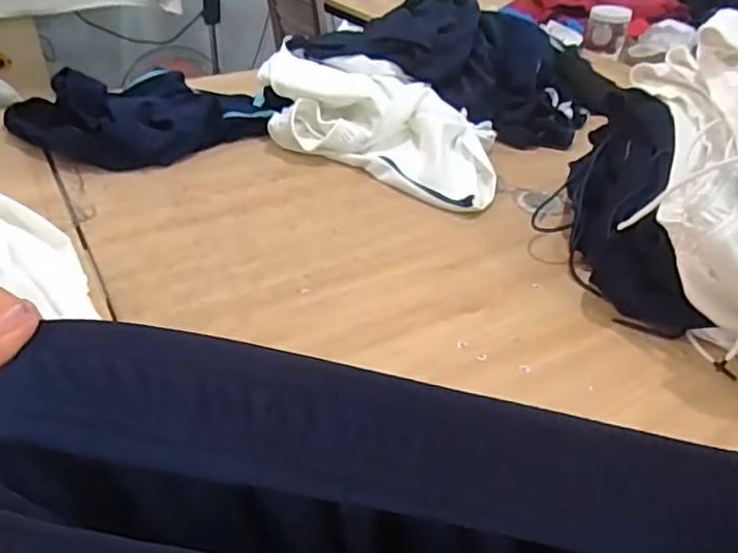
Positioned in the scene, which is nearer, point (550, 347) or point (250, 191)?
point (550, 347)

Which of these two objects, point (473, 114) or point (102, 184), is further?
point (473, 114)

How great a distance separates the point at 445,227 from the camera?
2.843 feet

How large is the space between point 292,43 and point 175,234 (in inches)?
18.28

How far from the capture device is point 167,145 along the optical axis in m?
0.966

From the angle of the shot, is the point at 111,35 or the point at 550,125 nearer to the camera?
the point at 550,125

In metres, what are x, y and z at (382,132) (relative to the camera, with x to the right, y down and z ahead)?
(0.021, -0.224, 0.996)

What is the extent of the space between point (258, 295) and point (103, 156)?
397mm

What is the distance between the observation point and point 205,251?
0.803m

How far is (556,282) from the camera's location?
78.0 cm

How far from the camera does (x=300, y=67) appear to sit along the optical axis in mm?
1038

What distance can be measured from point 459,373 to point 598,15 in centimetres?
120.7

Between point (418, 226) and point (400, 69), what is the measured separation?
1.082ft

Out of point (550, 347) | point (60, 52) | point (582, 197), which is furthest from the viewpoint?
point (60, 52)

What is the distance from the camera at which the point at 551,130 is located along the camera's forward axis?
1063mm

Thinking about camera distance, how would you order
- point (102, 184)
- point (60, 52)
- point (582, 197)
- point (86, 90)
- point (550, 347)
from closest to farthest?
point (550, 347) < point (582, 197) < point (102, 184) < point (86, 90) < point (60, 52)

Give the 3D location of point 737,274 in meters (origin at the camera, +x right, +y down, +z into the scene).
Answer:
(0.340, -0.001, 0.594)

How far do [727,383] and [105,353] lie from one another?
635 mm

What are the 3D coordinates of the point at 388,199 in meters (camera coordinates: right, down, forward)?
(0.028, -0.111, 0.923)

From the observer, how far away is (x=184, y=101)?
1.042 m

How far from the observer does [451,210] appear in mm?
895

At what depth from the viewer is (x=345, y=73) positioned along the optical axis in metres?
1.022

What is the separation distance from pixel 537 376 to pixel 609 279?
0.152 meters
